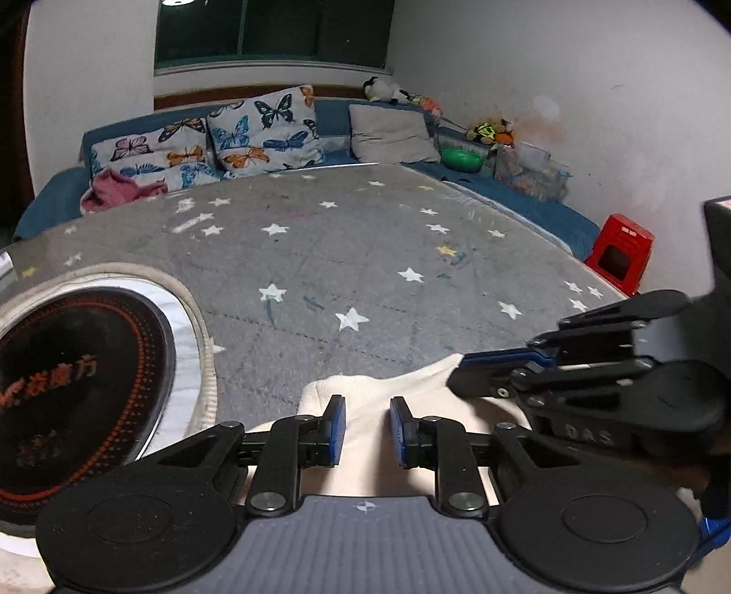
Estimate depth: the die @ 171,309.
not in this picture
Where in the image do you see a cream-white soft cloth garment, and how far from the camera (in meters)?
361,398, 0.187 meters
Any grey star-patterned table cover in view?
yes
